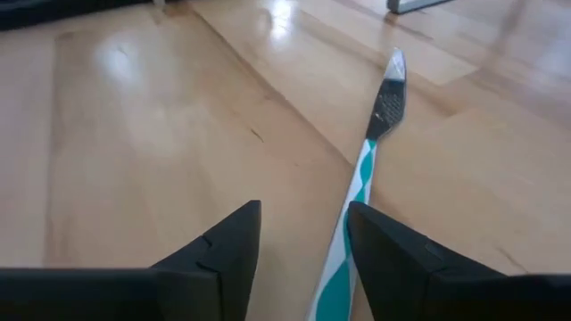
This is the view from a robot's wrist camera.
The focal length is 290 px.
### Who's farther from the camera here, the teal-and-white handle at (x=362, y=178) or point (x=252, y=303)?
The teal-and-white handle at (x=362, y=178).

### Who's farther from the camera here, point (x=265, y=56) or point (x=263, y=239)?
Point (x=265, y=56).

### Who's farther from the camera here, point (x=310, y=135) or point (x=368, y=92)?
Point (x=368, y=92).

### Who's farther from the camera here, point (x=566, y=272) or point (x=268, y=43)?
Point (x=268, y=43).

